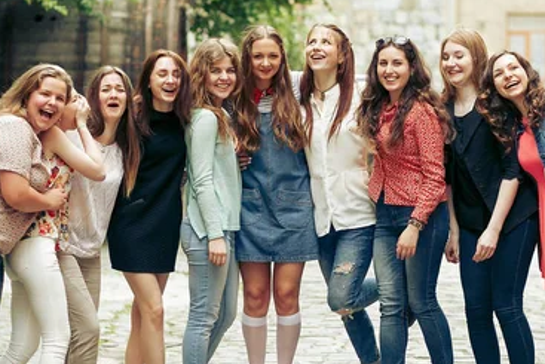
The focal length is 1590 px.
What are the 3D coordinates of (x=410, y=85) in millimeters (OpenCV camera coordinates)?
(607, -424, 7005)

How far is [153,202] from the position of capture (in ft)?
22.4

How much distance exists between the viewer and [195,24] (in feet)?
65.5

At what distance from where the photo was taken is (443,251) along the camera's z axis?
6.98m

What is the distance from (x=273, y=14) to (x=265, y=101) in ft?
47.5

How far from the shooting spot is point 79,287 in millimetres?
6451

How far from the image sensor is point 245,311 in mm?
7188

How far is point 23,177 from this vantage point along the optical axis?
597 cm

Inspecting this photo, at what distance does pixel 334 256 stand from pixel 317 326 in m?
3.43

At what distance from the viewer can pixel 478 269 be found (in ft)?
22.4

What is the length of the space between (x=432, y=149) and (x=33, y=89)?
5.75 feet

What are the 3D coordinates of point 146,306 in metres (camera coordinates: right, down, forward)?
(-0.54, 0.54, 6.86)

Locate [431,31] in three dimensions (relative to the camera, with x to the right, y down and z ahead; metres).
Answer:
(3.41, -3.22, 34.16)

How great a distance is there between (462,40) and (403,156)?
1.86 ft

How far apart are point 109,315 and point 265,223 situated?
409cm

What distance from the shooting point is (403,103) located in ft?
22.8

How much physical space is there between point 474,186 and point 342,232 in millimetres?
615

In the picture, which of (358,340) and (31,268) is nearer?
(31,268)

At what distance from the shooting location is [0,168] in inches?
235
